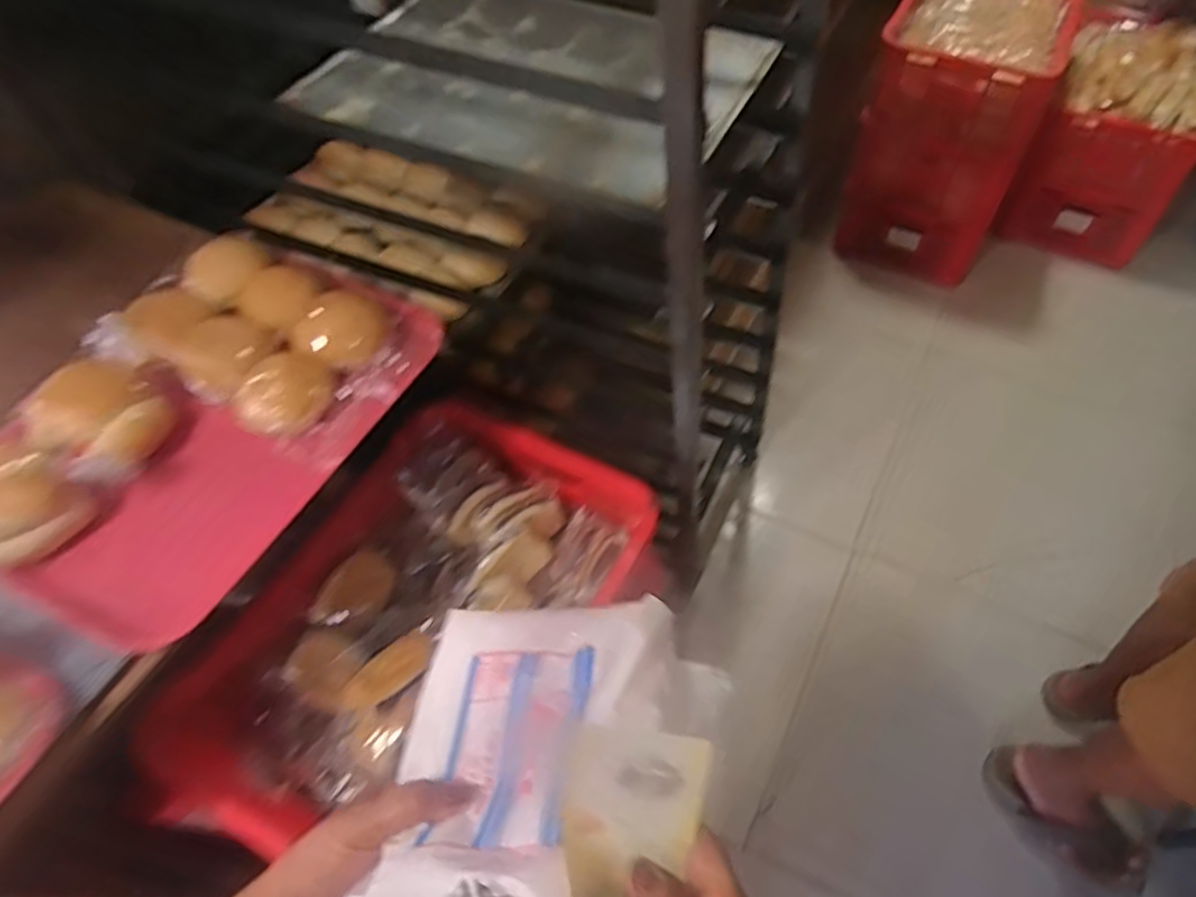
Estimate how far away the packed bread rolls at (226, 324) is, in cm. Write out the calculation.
Opposite edges: (94, 338), (393, 324)
Physical size ≈ 29.7 cm
Apparent size = √((393 - 94)² + (338 - 324)²) = 299 px
Focal length ≈ 700 px
Distance = focal length · physical size / apparent size = 700 · 29.7 / 299 = 69.5 cm
